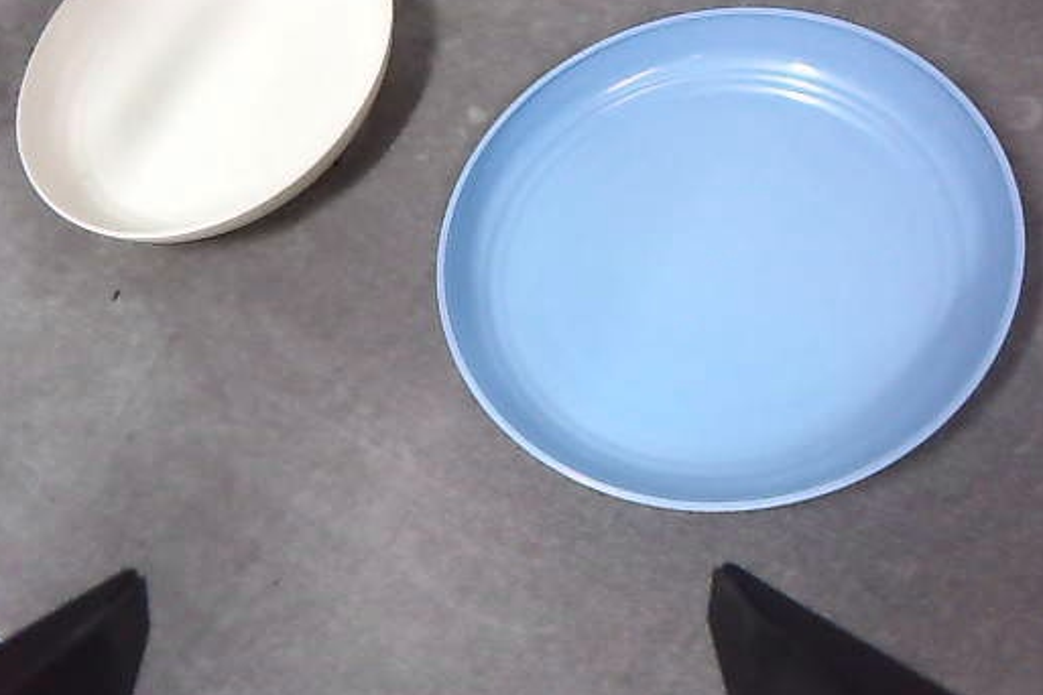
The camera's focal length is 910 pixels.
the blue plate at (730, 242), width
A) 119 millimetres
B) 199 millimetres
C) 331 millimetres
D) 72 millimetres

B

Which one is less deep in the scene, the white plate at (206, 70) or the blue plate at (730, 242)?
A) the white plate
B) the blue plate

B

